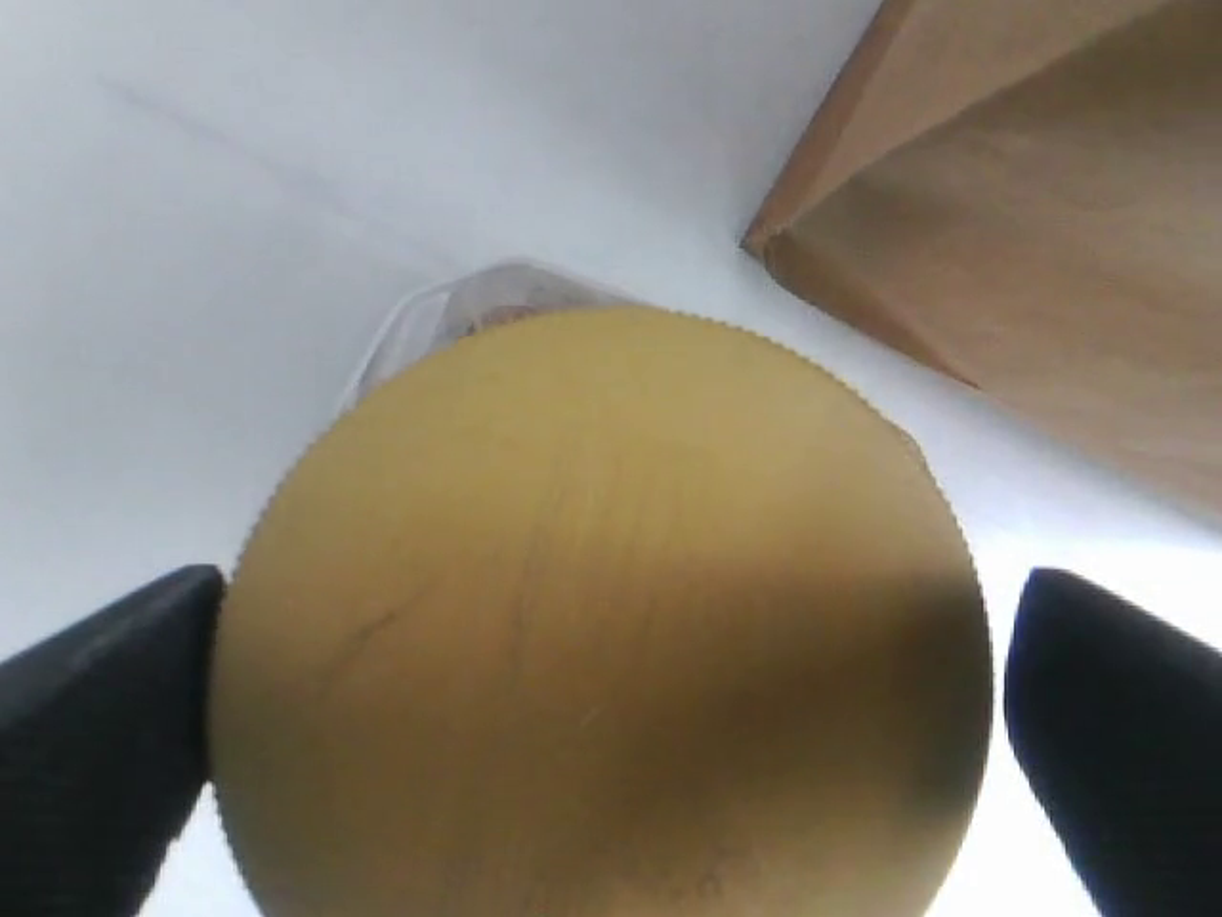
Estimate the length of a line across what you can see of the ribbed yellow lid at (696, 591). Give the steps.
Real size ≈ 9.1 cm
Edge pixels: (228, 591), (980, 591)
Apparent size = 980 - 228 = 752 px
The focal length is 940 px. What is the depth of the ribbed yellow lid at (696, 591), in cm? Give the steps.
Depth = focal length * real size / apparent size = 940 * 9.1 / 752 = 11.4 cm
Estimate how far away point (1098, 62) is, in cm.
10.5
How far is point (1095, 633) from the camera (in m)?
0.101
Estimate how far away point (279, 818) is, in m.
0.109
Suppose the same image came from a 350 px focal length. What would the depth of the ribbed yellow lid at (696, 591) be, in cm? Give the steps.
Depth = focal length * real size / apparent size = 350 * 9.1 / 752 = 4.2 cm
